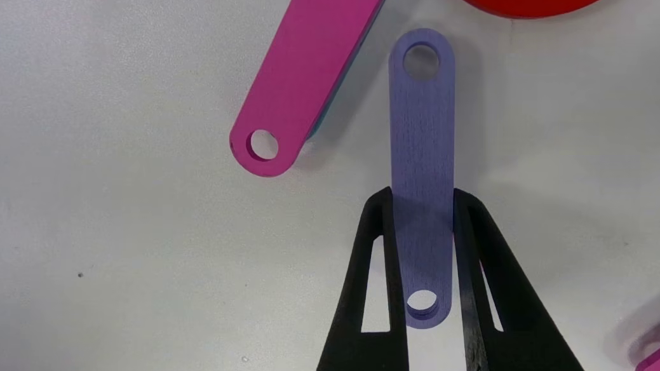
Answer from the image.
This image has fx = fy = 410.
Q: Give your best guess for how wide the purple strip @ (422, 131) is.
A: 0.7 in
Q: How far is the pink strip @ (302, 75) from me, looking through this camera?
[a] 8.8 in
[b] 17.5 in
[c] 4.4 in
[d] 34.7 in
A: [c] 4.4 in
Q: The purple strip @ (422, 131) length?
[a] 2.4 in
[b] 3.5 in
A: [b] 3.5 in
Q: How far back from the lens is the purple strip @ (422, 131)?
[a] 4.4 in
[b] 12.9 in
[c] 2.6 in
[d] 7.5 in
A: [a] 4.4 in
